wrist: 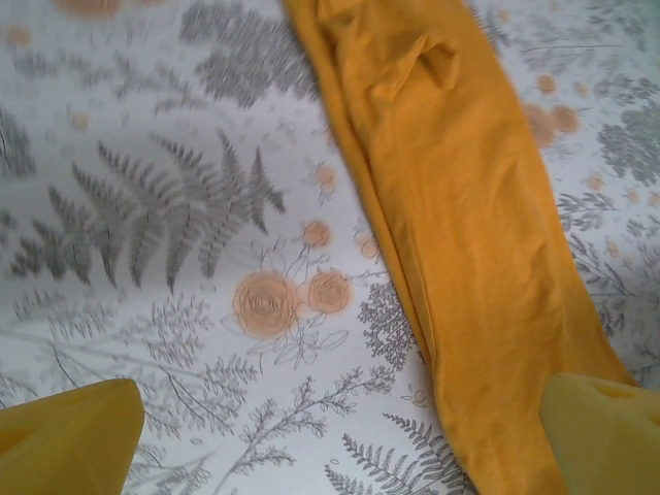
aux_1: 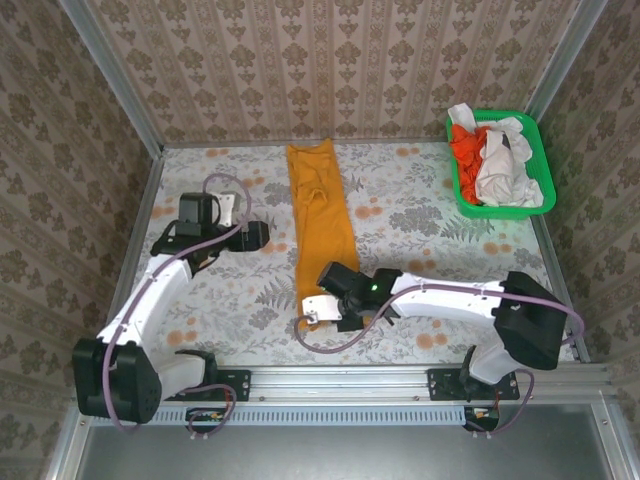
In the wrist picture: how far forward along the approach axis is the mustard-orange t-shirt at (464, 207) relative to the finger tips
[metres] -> That'd be 0.202 m.
